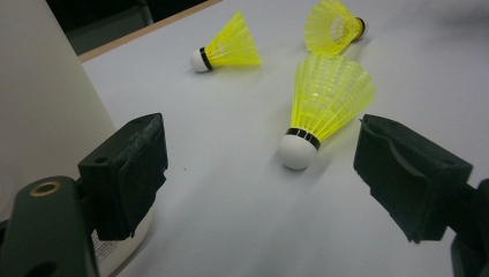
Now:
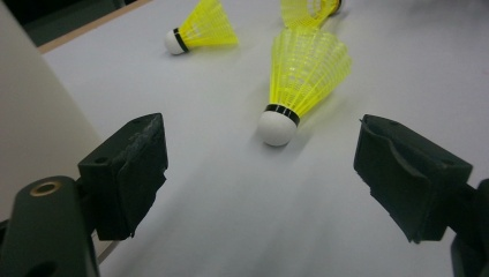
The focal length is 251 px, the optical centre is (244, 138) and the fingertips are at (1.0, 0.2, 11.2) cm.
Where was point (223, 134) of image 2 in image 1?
[242, 154]
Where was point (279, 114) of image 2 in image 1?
[300, 138]
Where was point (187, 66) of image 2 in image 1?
[210, 84]
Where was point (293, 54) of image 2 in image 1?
[317, 81]
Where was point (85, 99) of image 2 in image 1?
[114, 110]
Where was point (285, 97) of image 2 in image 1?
[307, 121]
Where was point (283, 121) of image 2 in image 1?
[303, 145]
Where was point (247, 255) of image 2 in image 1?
out of view
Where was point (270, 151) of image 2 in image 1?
[289, 174]
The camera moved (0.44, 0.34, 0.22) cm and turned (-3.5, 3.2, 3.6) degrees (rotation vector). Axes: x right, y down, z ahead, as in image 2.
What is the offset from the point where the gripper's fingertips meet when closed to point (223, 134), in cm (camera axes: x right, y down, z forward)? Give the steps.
Same point in image 1: (242, 154)
Lens distortion: small
Without the rotation = (242, 154) rotated by (3.5, -3.2, -3.6) degrees = (229, 139)
Disparity in x = 229 - 223 = 6 px, too small to triangulate
Depth ≈ 19.8 cm
Right of the camera = (x - centre x) * depth / focal length = (223 - 244) * 19.8 / 251 = -1.7 cm
Down from the camera = (y - centre y) * depth / focal length = (134 - 138) * 19.8 / 251 = -0.3 cm
From the fingertips = (right, down, depth) - fingertips = (-1.7, -0.3, 19.8) - (1.0, 0.2, 11.2) = (-2.7, -0.5, 8.6) cm
Is that point where the fingertips would close? no
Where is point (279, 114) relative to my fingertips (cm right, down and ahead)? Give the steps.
Same point in image 1: (300, 138)
Lens distortion: small
Without the rotation = (300, 138) rotated by (3.5, -3.2, -3.6) degrees = (285, 120)
Disparity in x = 285 - 279 = 6 px, too small to triangulate
Depth ≈ 17.4 cm
Right of the camera = (x - centre x) * depth / focal length = (279 - 244) * 17.4 / 251 = 2.4 cm
Down from the camera = (y - centre y) * depth / focal length = (114 - 138) * 17.4 / 251 = -1.7 cm
From the fingertips = (right, down, depth) - fingertips = (2.4, -1.7, 17.4) - (1.0, 0.2, 11.2) = (1.4, -1.9, 6.2) cm
Is that point where the fingertips would close? no
